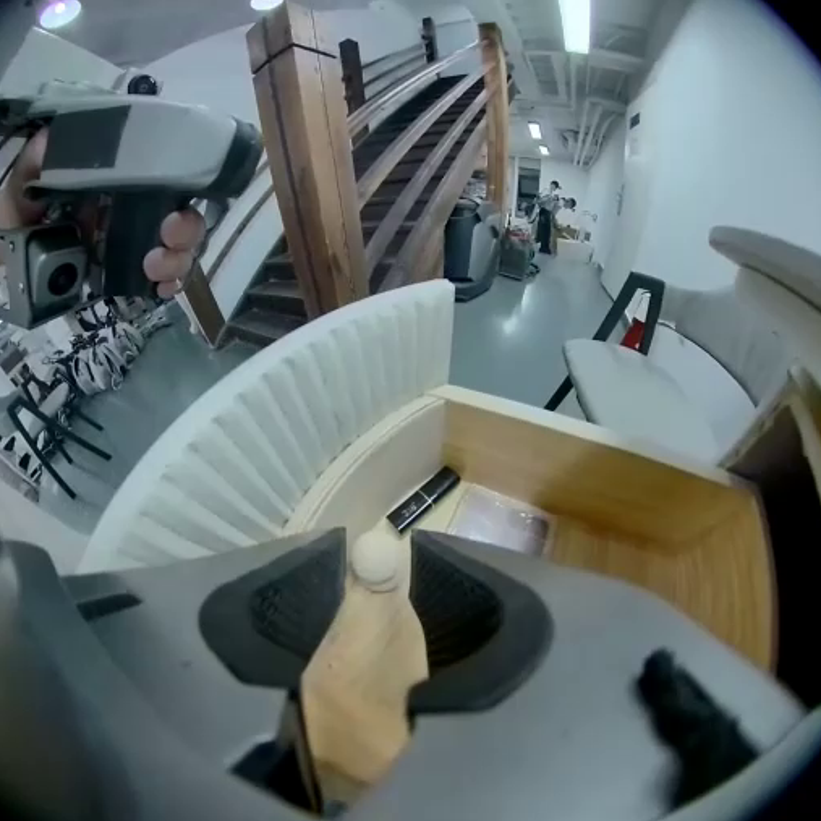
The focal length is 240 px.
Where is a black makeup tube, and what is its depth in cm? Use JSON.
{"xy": [425, 497], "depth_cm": 20.5}
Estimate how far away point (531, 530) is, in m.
0.178
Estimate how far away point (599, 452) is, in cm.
12.5
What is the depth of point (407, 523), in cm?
19.5
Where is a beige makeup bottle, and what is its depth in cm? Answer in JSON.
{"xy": [376, 557], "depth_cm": 17.8}
